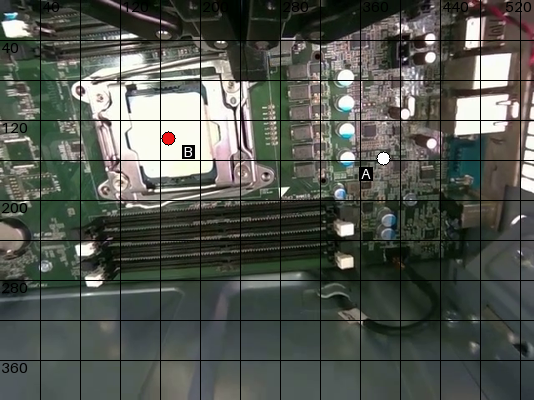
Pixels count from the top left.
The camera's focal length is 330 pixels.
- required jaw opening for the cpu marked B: 1.9 inches
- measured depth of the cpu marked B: 6.9 inches
